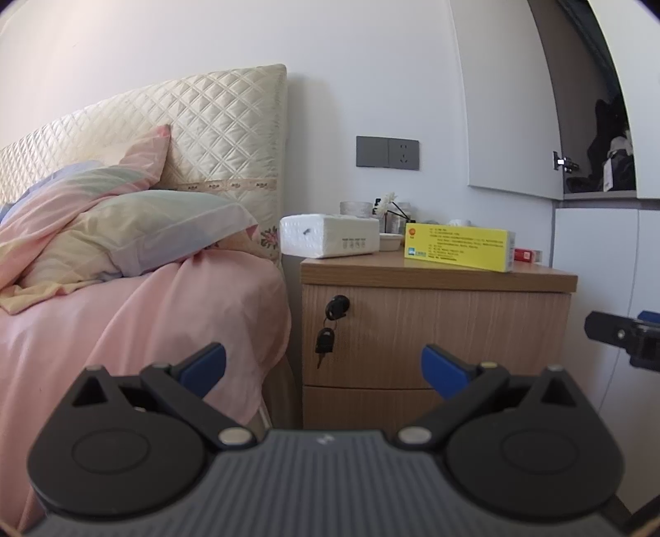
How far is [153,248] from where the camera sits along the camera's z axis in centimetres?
35.4

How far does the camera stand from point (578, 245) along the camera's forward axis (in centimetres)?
63.8

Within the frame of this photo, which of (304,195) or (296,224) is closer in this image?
(296,224)

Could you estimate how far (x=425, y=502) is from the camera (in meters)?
0.040

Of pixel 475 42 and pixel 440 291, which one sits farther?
pixel 475 42

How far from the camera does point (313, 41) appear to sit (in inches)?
27.77

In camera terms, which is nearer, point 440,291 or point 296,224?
point 440,291

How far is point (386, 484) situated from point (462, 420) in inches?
1.13

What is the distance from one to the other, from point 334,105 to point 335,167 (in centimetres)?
18.1

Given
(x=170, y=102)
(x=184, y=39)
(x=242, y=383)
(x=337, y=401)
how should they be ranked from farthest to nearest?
1. (x=184, y=39)
2. (x=170, y=102)
3. (x=337, y=401)
4. (x=242, y=383)

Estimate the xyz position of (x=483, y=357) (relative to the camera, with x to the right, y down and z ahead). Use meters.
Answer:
(0.214, 0.115, 0.372)

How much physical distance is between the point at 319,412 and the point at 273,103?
672mm

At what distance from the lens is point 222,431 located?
0.061 meters

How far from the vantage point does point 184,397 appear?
7.1 centimetres

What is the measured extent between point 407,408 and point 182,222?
0.412 meters

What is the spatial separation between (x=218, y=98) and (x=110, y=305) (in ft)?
2.057

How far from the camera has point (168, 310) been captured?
24.9 centimetres

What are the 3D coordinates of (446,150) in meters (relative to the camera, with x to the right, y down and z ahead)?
(0.327, -0.342, 0.751)

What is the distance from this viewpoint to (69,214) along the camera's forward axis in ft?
0.924

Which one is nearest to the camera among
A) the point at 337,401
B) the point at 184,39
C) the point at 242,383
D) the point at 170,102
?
the point at 242,383

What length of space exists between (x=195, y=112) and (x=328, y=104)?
35.5 centimetres

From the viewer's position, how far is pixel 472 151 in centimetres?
72.8

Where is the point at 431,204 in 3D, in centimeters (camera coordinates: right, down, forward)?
(28.1, -18.9, 78.0)
